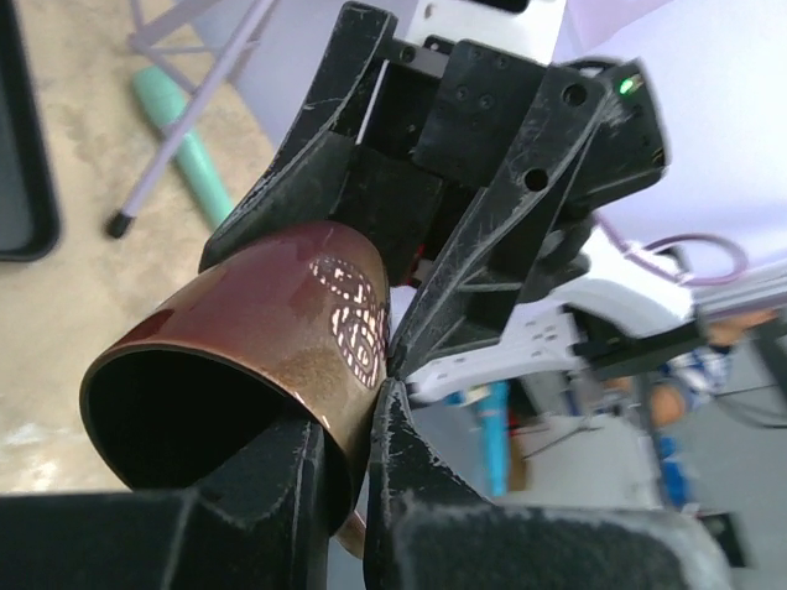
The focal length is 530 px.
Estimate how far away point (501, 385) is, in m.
1.212
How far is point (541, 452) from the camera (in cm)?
289.6
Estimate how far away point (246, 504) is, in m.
0.067
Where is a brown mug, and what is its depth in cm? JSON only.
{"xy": [265, 339], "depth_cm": 11.3}
